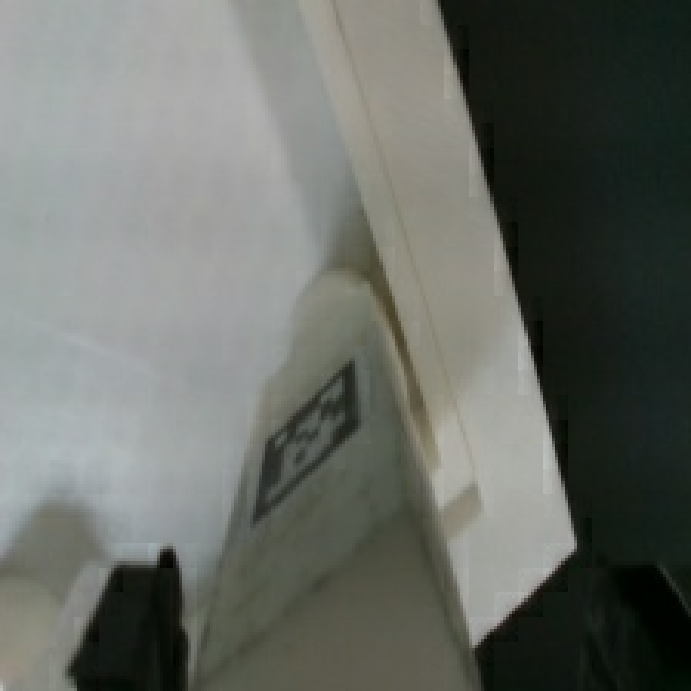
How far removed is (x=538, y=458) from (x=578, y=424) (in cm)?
3.6

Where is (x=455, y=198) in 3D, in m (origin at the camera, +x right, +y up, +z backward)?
(0.025, 0.019, -0.117)

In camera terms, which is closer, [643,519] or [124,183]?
[124,183]

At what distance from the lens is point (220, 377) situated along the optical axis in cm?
14.4

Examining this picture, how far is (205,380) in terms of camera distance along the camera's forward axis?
14.4 centimetres

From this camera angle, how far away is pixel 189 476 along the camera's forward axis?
0.148 metres

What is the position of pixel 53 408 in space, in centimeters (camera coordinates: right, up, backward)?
(-8.6, -1.1, -14.2)

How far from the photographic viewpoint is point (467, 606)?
0.441 ft

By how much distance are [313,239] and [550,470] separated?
0.243 feet

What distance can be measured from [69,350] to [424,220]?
0.336ft

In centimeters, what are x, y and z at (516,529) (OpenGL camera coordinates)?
(4.5, -2.9, -13.2)

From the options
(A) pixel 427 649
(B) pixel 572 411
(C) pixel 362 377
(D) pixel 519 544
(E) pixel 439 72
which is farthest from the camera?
(B) pixel 572 411

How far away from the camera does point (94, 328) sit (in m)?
0.139

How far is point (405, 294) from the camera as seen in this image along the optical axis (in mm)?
120

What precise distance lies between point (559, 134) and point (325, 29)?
75mm

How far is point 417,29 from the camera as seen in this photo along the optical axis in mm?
110

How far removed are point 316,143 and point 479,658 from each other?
11.2cm

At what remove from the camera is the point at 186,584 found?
153 mm

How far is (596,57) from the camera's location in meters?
0.140

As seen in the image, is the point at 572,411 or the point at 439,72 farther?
the point at 572,411

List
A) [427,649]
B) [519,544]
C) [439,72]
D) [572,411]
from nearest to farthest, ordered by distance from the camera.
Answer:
1. [427,649]
2. [439,72]
3. [519,544]
4. [572,411]

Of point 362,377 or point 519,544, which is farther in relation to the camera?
point 519,544

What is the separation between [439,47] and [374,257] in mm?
41
